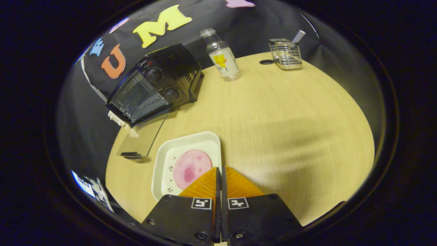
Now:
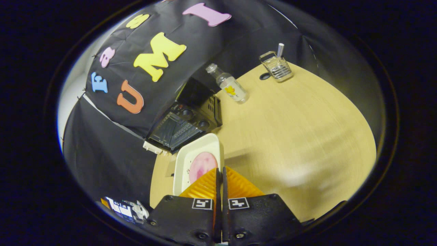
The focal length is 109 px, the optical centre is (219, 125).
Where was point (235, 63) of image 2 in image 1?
[235, 47]
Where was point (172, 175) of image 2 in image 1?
[124, 153]
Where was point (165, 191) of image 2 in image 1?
[117, 172]
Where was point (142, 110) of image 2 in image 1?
[120, 75]
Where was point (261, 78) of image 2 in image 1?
[261, 62]
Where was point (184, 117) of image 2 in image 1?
[148, 77]
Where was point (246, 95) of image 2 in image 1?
[238, 73]
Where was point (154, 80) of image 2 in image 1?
[143, 46]
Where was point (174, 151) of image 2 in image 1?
[134, 124]
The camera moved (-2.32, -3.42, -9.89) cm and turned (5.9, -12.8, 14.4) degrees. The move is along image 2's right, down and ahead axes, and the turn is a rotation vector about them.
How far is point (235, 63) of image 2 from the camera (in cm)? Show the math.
Same point in image 1: (235, 47)
Lens distortion: too large to triangulate
Estimated depth ~ 57.3 cm
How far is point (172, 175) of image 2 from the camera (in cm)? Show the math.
Same point in image 1: (124, 153)
Lens distortion: too large to triangulate
Estimated depth ~ 45.8 cm
